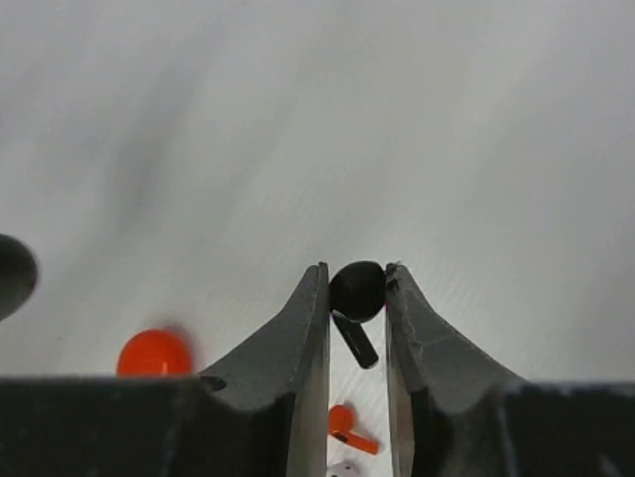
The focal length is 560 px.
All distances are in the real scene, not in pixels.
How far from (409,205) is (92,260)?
232 mm

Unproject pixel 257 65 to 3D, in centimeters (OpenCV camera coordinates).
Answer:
(-4.0, -11.5, 37.2)

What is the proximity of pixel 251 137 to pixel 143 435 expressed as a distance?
1.117ft

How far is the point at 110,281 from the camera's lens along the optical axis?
1.301ft

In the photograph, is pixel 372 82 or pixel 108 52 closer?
pixel 372 82

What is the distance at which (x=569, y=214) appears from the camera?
0.269 meters

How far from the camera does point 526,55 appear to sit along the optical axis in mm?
291

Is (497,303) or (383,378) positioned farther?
(383,378)

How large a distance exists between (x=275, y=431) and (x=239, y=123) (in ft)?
1.111

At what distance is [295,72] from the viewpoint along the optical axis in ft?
1.170

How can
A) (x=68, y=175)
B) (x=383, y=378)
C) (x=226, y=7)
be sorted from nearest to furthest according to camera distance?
(x=383, y=378), (x=226, y=7), (x=68, y=175)

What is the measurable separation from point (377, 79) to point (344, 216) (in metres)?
0.084

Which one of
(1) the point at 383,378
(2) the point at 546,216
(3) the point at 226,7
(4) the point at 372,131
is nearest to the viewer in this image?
(2) the point at 546,216

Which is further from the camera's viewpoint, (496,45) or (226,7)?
(226,7)

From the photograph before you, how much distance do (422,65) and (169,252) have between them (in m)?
0.201

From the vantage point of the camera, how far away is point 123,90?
423 mm

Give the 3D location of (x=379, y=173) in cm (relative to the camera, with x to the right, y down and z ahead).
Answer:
(3.6, -3.7, 31.9)

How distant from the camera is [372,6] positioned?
34.0cm

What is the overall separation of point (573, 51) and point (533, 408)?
0.297 m

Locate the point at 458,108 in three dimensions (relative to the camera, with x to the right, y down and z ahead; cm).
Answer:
(7.9, -7.2, 30.4)

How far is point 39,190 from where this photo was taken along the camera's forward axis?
1.457 ft

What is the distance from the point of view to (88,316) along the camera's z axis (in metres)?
0.399

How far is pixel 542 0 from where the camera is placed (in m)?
0.292
